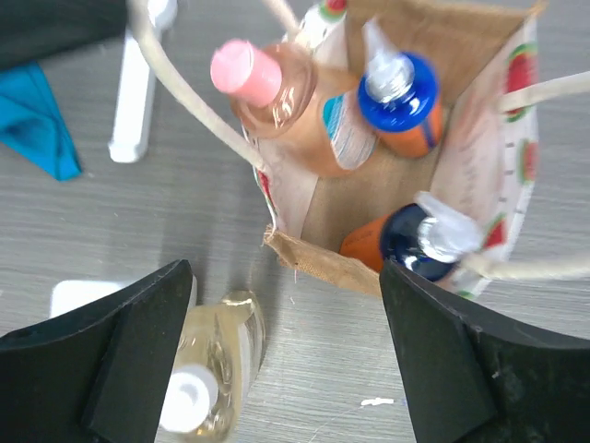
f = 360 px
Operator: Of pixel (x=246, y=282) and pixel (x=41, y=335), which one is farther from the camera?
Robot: Pixel (x=246, y=282)
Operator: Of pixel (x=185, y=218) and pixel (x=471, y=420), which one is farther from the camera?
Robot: Pixel (x=185, y=218)
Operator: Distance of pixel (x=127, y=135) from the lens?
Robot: 37.8 centimetres
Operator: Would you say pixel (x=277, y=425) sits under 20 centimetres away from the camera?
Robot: No
